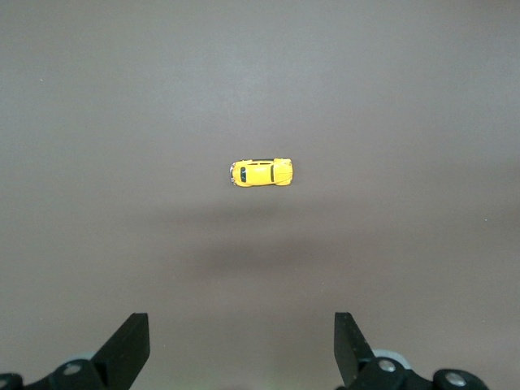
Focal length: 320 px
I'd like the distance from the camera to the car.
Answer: 53.2 cm
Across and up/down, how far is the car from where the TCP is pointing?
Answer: right by 1.3 cm, up by 7.6 cm
